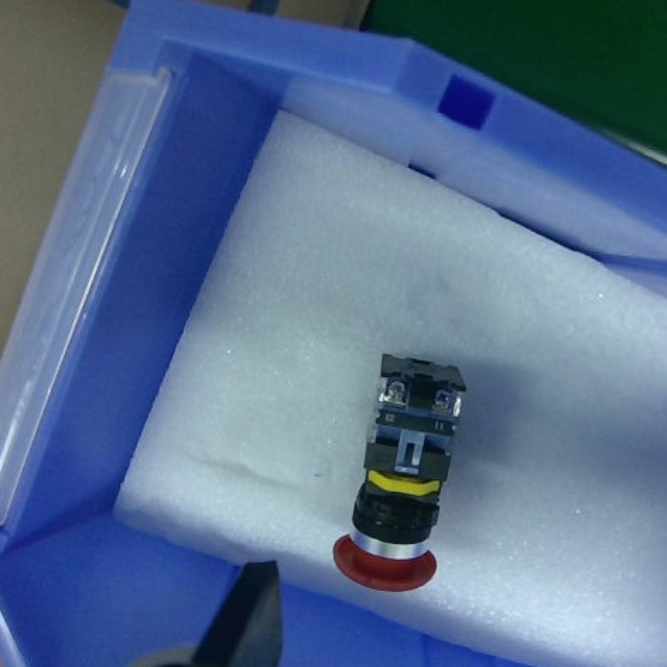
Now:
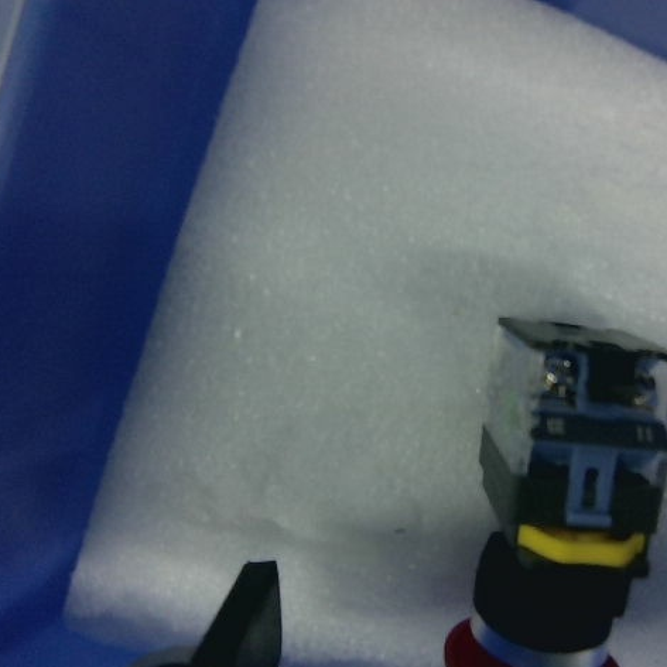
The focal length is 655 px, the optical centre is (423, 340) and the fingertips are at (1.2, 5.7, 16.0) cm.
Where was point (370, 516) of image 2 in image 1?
[301, 465]
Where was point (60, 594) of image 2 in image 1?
[113, 495]
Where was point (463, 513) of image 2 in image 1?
[357, 467]
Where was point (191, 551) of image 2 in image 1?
[192, 477]
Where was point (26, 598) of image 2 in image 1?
[95, 494]
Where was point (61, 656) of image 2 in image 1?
[111, 531]
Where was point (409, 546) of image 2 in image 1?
[323, 484]
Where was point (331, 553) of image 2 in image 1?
[276, 485]
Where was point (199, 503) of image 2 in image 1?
[199, 449]
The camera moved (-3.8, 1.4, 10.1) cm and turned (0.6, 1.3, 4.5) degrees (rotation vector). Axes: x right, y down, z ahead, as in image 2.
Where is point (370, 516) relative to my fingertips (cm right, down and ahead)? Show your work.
In image 1: (301, 465)
Lens distortion: small
With the camera's turn undone = (301, 465) rotated by (-0.6, -1.3, -4.5) degrees = (296, 483)
Shift in x = 296 − 370 = -74 px
Pixels from centre = 296 − 423 = -127 px
Depth = (focal length × move right − pixels from centre × move ahead) ÷ shift = (655 × (-3.8) − (-127) × 10.1) ÷ (-74) = (-2489 − (-1282.7)) ÷ (-74) = -1206.3 ÷ (-74) = 16.3 cm
Right of the camera = (x − centre x) × depth ÷ focal length = (370 − 423) × 16.3 ÷ 655 = -1.3 cm
Down from the camera = (y − centre y) × depth ÷ focal length = (516 − 340) × 16.3 ÷ 655 = 4.4 cm
From the fingertips = (right, down, depth) − fingertips = (-1.3, 4.4, 16.3) − (1.2, 5.7, 16.0) = (-2.5, -1.3, 0.3) cm
Would the fingertips close on that exact spot? maybe
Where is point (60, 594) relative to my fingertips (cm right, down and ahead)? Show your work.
In image 1: (113, 495)
Lens distortion: small
With the camera's turn undone = (113, 495) rotated by (-0.6, -1.3, -4.5) degrees = (107, 529)
Shift in y = 529 − 594 = -65 px
Pixels from centre = 529 − 340 = 189 px
Depth = (focal length × move down − pixels from centre × move ahead) ÷ shift = (655 × 1.4 − 189 × 10.1) ÷ (-65) = (917 − 1908.9) ÷ (-65) = -991.9 ÷ (-65) = 15.3 cm
Right of the camera = (x − centre x) × depth ÷ focal length = (60 − 423) × 15.3 ÷ 655 = -8.5 cm
Down from the camera = (y − centre y) × depth ÷ focal length = (594 − 340) × 15.3 ÷ 655 = 5.9 cm
From the fingertips = (right, down, depth) − fingertips = (-8.5, 5.9, 15.3) − (1.2, 5.7, 16.0) = (-9.7, 0.2, -0.7) cm
Would the fingertips close on that exact spot? no
